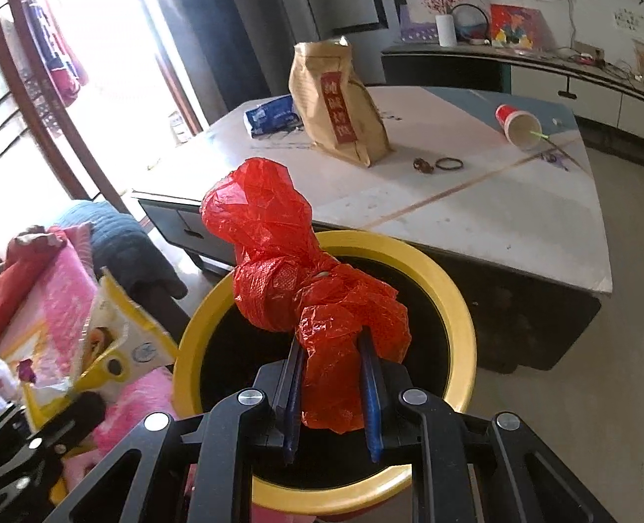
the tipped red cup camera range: 18.1 inches.
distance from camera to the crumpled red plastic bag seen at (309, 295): 4.7 inches.
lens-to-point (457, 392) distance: 7.2 inches.
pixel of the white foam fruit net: Can't see any white foam fruit net.
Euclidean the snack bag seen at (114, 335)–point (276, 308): 3.6 inches.
